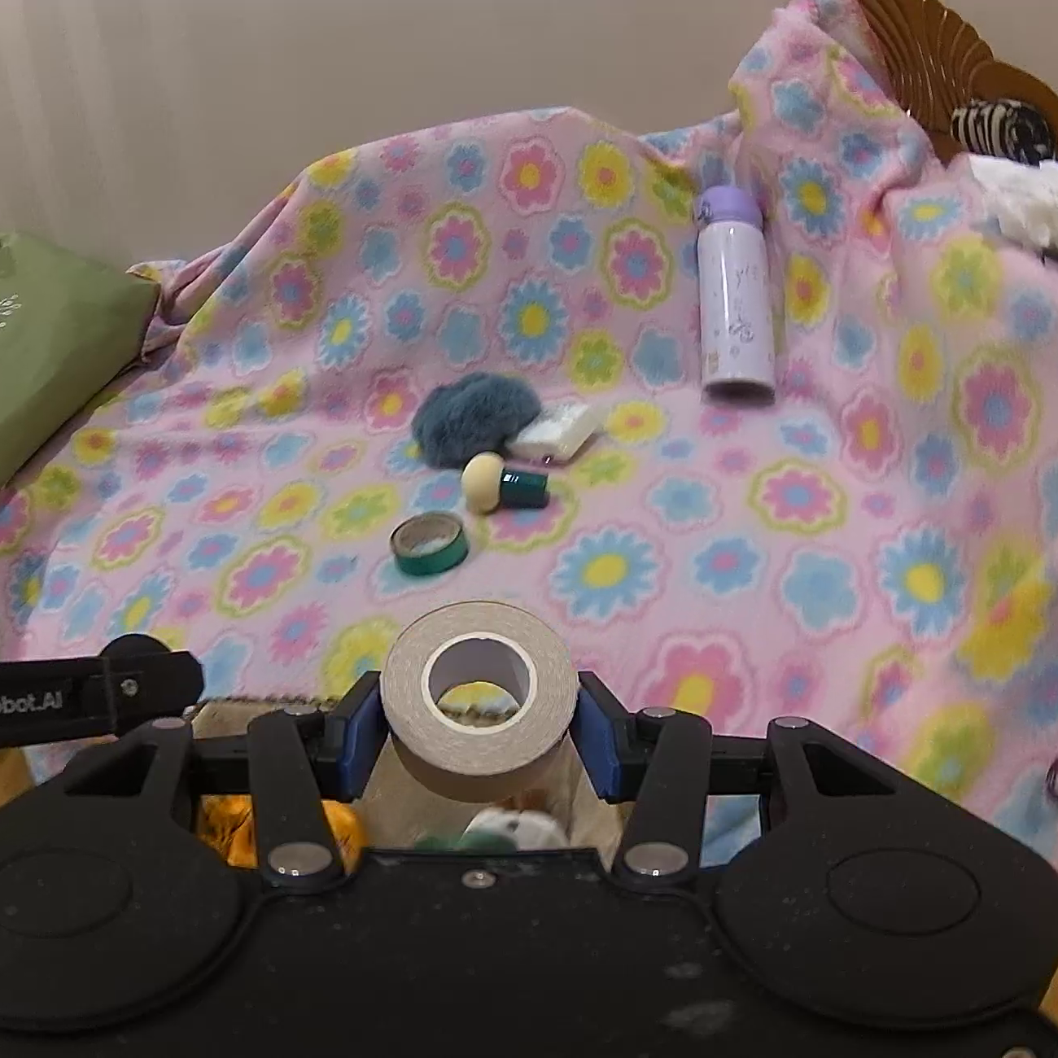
Operator: Guess how far the beige tape roll is from the lens. (in cm) Answer in JSON.
Robot: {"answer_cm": 13.6}
Operator: Compute the depth of the lilac bottle in camera coordinates. (in cm) Answer in JSON.
Robot: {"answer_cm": 43.6}
Operator: Let's figure out how wide the beige tape roll is. (in cm) Answer in JSON.
Robot: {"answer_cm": 4.1}
Operator: dist the lilac bottle @ [731, 240] to the beige tape roll @ [459, 644] in cm? Answer in JSON.
Robot: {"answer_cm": 46.1}
